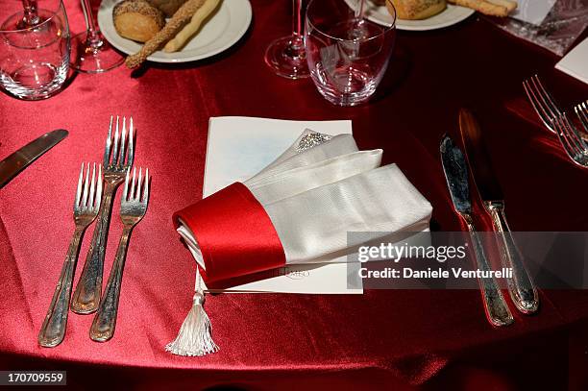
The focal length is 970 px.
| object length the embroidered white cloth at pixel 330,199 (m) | 0.217 |
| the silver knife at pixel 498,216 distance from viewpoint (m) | 0.919 |
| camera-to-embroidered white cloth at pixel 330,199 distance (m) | 0.879 |
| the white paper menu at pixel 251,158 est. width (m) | 0.160 |
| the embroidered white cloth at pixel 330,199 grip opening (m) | 0.110 |
